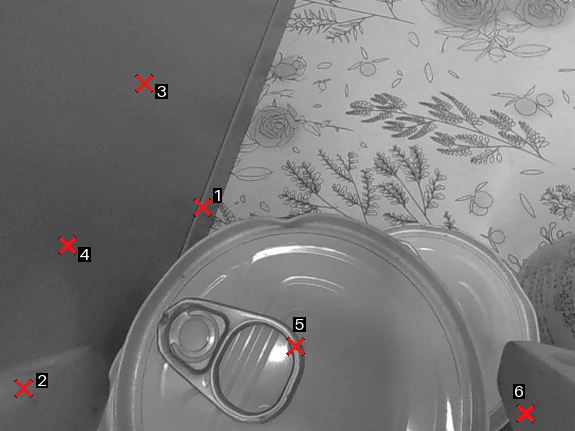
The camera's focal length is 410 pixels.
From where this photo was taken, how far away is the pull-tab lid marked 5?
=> About 85 millimetres
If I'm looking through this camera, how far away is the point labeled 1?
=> About 210 millimetres
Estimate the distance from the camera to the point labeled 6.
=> About 84 millimetres
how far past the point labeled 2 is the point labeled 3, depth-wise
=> About 66 millimetres
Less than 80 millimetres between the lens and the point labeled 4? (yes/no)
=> No
